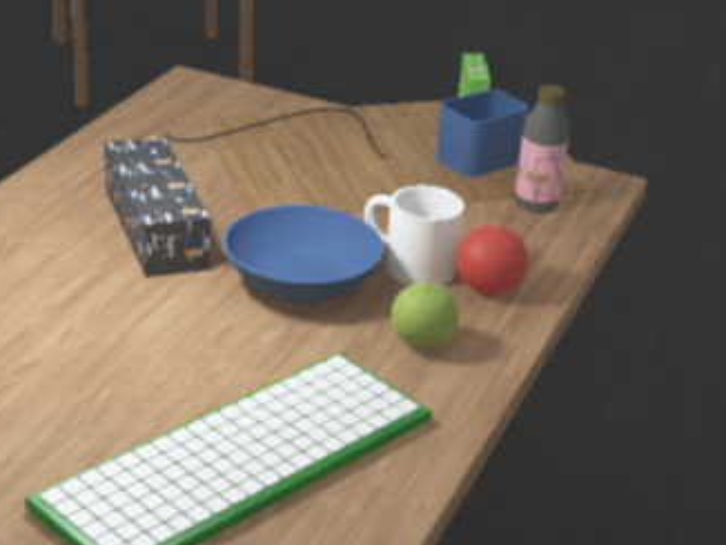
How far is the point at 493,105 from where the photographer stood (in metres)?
1.927

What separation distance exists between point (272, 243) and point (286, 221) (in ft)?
0.100

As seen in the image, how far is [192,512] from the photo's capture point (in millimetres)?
1245

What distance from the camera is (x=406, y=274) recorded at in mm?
1623

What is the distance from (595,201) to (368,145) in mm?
303

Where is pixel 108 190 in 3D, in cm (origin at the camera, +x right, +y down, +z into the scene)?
(-29.4, -9.4, 175.3)

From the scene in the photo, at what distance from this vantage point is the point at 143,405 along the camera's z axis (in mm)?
1403

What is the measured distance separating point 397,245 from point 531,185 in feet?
0.794

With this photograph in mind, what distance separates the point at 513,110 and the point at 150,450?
78.7 centimetres

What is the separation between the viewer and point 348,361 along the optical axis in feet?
4.801

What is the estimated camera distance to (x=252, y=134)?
6.328ft

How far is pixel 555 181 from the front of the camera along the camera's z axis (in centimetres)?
177.7

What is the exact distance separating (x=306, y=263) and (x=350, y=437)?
0.339m

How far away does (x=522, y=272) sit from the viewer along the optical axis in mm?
1593

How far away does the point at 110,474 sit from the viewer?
50.51 inches

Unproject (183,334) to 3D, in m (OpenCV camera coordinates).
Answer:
(-0.180, 0.063, 1.513)

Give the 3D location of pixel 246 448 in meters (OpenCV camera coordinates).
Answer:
(-0.104, 0.156, 1.327)
